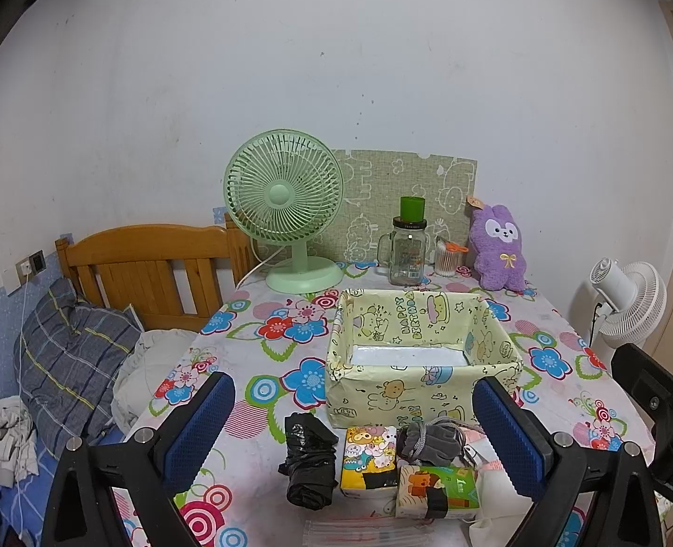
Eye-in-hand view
Q: Give me the range from the camera to the green desk fan located at (284, 203). A rough figure will do.
A: It's roughly 474 mm from the lens.
Q: Give me the range from the camera to the cartoon tissue pack located at (369, 455). A rough figure will do.
A: It's roughly 229 mm from the lens.
Q: Give me the range from the camera to the floral table located at (275, 339). A rough figure will do.
A: It's roughly 442 mm from the lens.
Q: Give me the range from the camera to the green tissue pack located at (437, 492). A rough figure will do.
A: It's roughly 178 mm from the lens.
Q: Give me the range from the camera to the wooden headboard located at (153, 264). A rough figure will do.
A: It's roughly 771 mm from the lens.
Q: Give me the range from the camera to the purple plush rabbit located at (498, 250). A rough figure will do.
A: It's roughly 573 mm from the lens.
